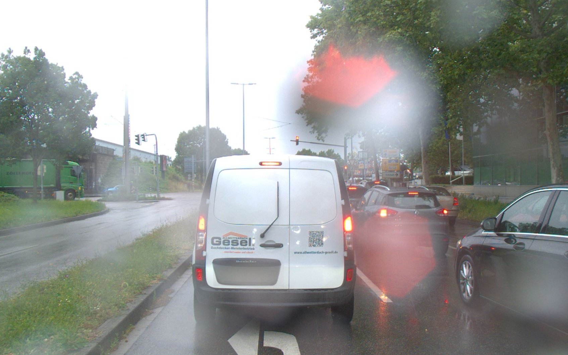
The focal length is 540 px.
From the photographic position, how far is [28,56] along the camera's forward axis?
31477 mm

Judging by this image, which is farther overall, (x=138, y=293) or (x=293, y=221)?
(x=138, y=293)

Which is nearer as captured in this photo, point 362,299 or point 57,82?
point 362,299

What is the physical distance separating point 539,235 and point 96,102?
3218 centimetres

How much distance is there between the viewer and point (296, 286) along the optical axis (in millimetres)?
5423

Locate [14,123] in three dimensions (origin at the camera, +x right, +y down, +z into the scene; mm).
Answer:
(-14833, -2818, 29942)

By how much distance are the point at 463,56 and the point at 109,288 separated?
1940 centimetres

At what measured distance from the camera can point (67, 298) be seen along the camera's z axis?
600cm

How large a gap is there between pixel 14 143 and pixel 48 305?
29.4 meters

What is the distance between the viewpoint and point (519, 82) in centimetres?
1826

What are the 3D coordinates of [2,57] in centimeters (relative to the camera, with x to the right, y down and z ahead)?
(-1629, -661, 3156)

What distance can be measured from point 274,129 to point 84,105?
2913cm

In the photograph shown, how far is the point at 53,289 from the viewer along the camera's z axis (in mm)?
6415

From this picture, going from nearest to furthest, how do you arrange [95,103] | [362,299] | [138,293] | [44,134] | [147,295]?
[362,299] < [147,295] < [138,293] < [44,134] < [95,103]

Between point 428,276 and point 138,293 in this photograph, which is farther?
point 428,276

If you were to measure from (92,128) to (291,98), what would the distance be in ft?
98.4

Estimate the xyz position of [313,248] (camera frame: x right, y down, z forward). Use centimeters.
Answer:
(29, 68, 549)

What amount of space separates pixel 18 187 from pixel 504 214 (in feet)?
168

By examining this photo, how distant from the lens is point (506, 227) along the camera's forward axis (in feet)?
20.2

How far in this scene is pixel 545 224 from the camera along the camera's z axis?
5498 millimetres

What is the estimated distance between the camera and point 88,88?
33.1 metres

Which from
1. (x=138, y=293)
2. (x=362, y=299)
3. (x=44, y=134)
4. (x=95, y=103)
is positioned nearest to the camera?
(x=362, y=299)

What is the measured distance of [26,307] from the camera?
17.7ft
